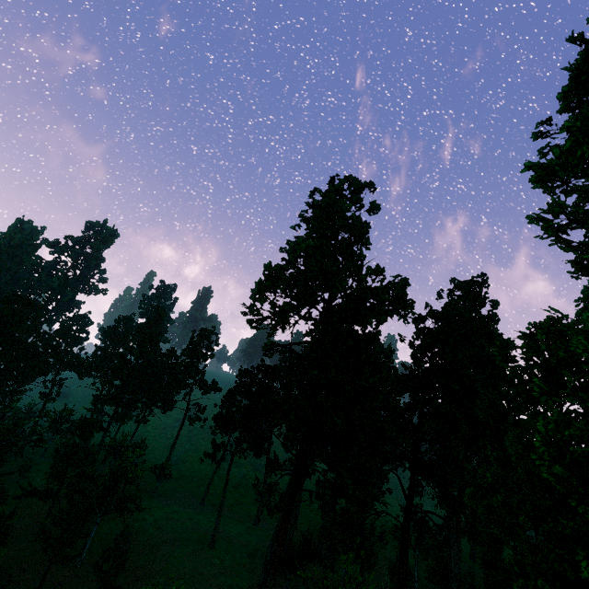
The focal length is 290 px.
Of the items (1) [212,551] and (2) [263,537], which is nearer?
(1) [212,551]

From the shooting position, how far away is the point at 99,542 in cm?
3566

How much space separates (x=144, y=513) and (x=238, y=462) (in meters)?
29.6

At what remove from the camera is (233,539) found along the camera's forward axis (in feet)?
132

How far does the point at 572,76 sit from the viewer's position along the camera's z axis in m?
15.6

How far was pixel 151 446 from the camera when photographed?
7094 centimetres

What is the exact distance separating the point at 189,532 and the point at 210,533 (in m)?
2.85

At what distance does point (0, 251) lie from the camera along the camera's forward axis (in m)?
77.4

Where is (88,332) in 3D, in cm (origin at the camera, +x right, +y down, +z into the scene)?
(-4824, 896, 6906)

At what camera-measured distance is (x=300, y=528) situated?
5256 cm

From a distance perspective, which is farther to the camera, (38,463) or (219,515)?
(38,463)

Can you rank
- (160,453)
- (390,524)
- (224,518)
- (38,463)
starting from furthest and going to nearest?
(160,453) > (390,524) > (38,463) > (224,518)

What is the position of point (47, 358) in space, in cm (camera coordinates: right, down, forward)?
(-5053, 1308, 6022)

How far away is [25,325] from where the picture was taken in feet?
195

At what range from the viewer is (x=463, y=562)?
5606cm

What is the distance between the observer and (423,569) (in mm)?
49375

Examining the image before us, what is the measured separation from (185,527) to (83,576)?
12.2 meters

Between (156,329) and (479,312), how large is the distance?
63.6 m

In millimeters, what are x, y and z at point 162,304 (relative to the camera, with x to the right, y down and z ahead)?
(-35483, 2596, 79125)

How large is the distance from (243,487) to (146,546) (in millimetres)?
28564

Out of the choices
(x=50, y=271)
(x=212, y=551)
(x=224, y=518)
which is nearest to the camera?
(x=212, y=551)

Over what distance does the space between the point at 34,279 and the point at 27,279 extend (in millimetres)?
1457

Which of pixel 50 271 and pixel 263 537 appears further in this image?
pixel 50 271
